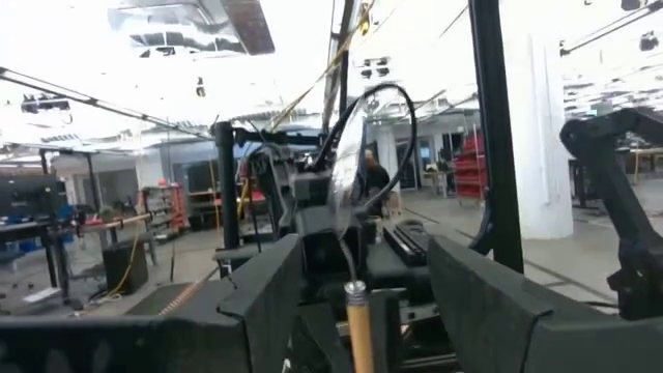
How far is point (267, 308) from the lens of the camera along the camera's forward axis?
6.8 cm

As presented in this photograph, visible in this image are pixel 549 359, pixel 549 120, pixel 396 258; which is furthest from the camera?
pixel 549 120

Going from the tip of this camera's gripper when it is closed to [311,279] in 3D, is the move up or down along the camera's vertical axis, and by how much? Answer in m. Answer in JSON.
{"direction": "down", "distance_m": 0.049}

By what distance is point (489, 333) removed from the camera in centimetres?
7.0

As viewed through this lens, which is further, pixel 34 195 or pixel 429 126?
pixel 429 126

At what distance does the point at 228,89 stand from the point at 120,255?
274.4cm

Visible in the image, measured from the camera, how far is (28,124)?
4.460 meters

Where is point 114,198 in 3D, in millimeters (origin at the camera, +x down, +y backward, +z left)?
(129, -4854, 3209)

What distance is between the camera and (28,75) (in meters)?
3.800

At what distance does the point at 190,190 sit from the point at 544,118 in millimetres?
4804

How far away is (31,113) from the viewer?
14.678 ft

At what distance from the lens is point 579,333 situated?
1.89 inches

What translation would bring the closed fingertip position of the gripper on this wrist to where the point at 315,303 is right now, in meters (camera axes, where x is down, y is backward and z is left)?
(0.068, -0.147, 0.025)

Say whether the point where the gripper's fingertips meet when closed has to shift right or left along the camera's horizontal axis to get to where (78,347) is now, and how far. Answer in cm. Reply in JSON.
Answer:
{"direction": "left", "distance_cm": 3.7}

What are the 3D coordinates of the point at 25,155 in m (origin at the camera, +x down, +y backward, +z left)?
(-0.449, -4.433, 4.128)

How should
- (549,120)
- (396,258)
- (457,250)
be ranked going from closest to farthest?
(457,250)
(396,258)
(549,120)

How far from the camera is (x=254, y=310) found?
6.2 cm

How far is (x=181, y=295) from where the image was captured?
10.720 feet

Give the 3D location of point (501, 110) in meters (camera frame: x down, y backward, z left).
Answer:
(-0.120, -0.505, -0.253)

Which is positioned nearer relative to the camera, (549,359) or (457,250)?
(549,359)

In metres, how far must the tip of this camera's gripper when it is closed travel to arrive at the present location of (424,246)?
0.921

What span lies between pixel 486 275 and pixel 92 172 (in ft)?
19.211

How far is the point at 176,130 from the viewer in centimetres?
520.0

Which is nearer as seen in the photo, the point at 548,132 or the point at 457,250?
the point at 457,250

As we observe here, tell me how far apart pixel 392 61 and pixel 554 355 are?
5.218 metres

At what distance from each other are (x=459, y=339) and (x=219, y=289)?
5.9 cm

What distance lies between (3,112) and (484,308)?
20.311 ft
